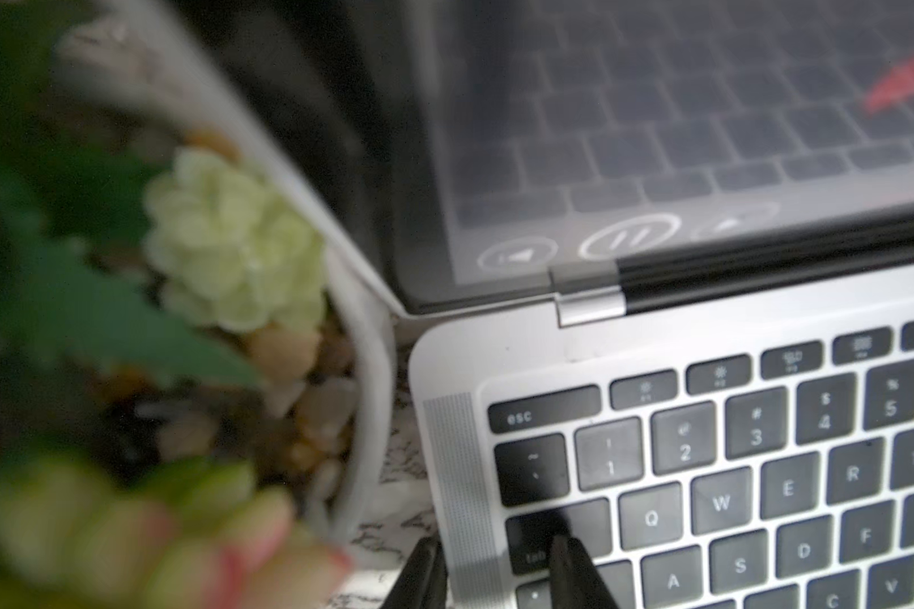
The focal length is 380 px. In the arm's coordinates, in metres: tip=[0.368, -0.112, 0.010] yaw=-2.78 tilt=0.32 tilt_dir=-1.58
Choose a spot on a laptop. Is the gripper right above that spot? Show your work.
Laptop: at (738, 440)
Going straight down, the gripper lands at: (496, 555)
Gap right in the picture ≈ 0.059 m
Gap up in the picture ≈ 0.027 m
Picture right, in the arm's axes = (cos(yaw), sin(yaw)) = (cos(-2.78), sin(-2.78)) = (-0.935, -0.354)
Picture up, in the arm's axes = (-sin(yaw), cos(yaw)) = (0.354, -0.935)
Move = gap right · picture right + gap up · picture up = 0.059 · (-0.935, -0.354) + 0.027 · (0.354, -0.935) = (-0.046, -0.046) m
Goal = tip + move = (0.368, -0.112) + (-0.046, -0.046) = (0.322, -0.158) m
Distance to move = √((-0.046)² + (-0.046)²) = 0.065 m
Lined up (within 0.02 m)? 0.065 ≥ 0.02, so no
